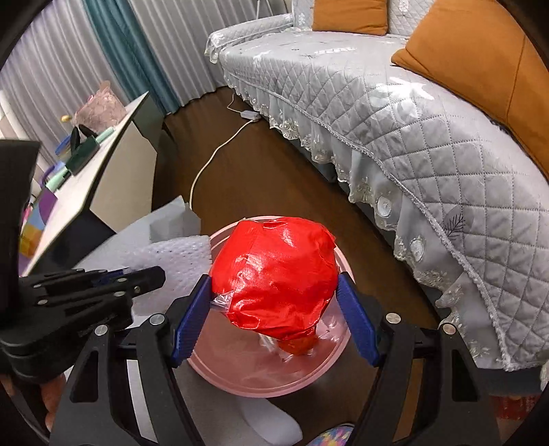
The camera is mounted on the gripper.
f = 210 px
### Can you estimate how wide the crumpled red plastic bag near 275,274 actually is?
6.9 centimeters

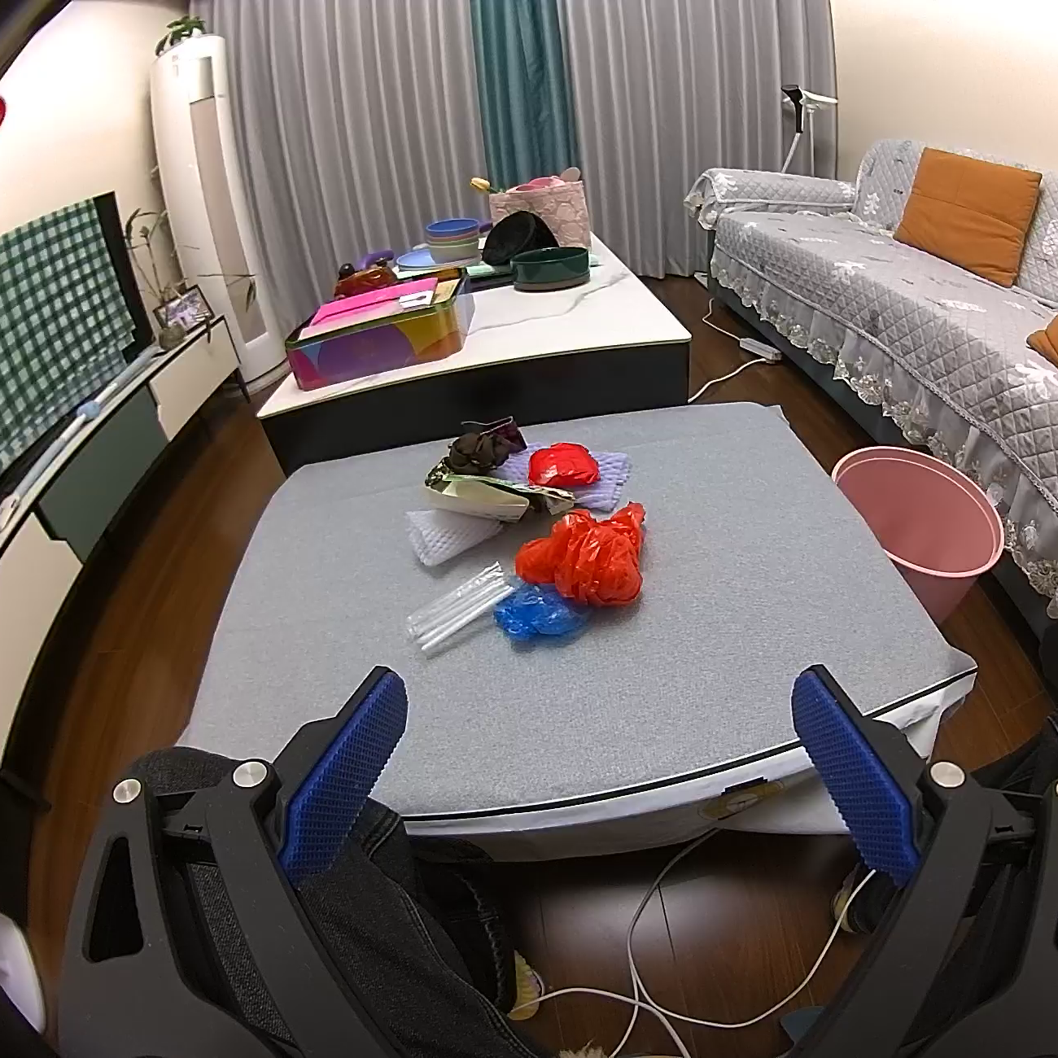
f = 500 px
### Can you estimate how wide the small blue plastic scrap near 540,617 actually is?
4.1 centimeters

